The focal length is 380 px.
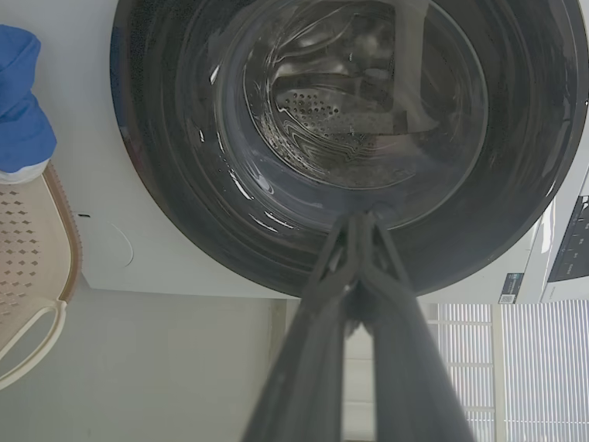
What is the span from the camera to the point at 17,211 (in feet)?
1.638

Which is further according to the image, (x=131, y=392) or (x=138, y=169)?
(x=131, y=392)

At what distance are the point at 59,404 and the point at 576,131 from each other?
86.3 centimetres

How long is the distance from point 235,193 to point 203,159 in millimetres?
57

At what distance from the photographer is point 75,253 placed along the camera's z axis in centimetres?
51.8

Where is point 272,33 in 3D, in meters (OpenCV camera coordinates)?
(-0.026, -0.208, 0.421)

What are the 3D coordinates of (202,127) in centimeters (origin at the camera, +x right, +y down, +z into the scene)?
(-10.4, -10.7, 45.3)

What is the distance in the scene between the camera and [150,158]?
466 mm

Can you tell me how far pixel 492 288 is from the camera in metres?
0.537

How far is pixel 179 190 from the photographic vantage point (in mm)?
485

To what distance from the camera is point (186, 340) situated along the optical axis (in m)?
1.107

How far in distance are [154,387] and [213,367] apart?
12.47 inches

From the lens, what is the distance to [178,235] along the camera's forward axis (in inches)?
23.48

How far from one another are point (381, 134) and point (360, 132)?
1.08 inches

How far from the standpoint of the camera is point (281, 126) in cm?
50.2

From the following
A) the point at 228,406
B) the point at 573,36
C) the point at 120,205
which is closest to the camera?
the point at 573,36

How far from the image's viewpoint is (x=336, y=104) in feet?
1.541

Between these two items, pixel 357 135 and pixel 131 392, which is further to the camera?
pixel 131 392

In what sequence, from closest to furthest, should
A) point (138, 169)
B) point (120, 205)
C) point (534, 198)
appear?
point (534, 198) < point (138, 169) < point (120, 205)

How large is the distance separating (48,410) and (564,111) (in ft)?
2.801

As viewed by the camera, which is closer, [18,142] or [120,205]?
[18,142]

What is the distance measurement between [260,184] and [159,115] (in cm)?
14.4

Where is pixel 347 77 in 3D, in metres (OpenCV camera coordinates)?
(0.063, -0.173, 0.445)
